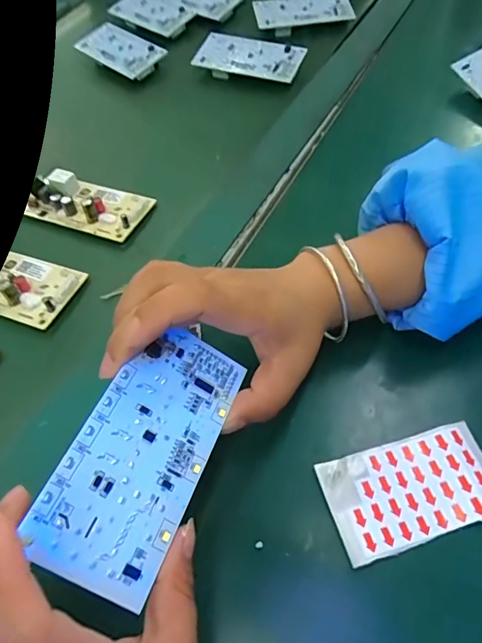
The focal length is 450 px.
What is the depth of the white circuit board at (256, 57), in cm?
48.3
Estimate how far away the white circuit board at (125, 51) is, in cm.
52.0
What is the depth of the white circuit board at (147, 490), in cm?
19.9
